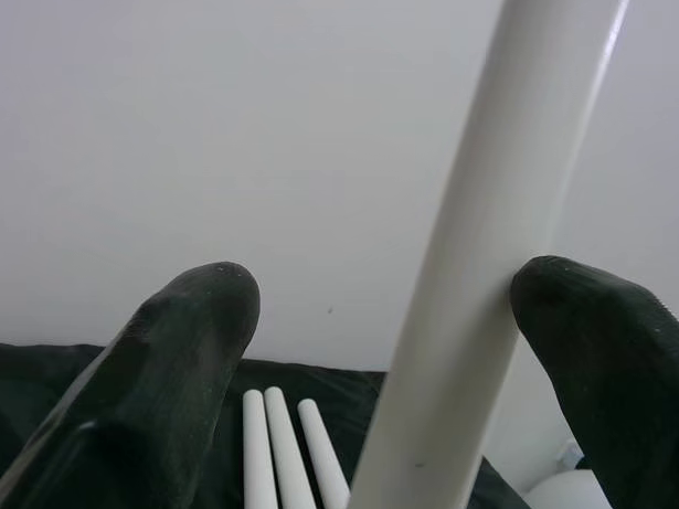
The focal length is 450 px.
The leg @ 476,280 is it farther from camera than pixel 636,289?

yes

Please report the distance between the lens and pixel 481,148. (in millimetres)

101 millimetres

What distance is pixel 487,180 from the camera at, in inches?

3.9 inches

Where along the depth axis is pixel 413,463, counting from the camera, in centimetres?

10.2 centimetres

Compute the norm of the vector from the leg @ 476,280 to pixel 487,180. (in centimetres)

2.2 centimetres

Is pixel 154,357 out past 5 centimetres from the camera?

yes

